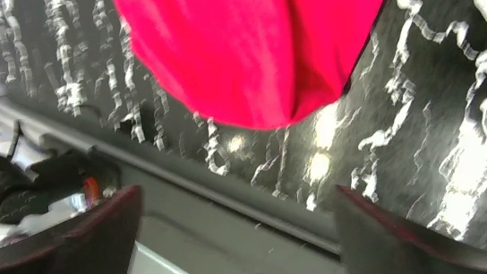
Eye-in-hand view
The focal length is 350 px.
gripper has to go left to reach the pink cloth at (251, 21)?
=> no
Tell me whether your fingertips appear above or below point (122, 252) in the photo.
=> above
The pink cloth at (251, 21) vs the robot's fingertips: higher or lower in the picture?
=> higher
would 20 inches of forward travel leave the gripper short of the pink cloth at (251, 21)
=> no
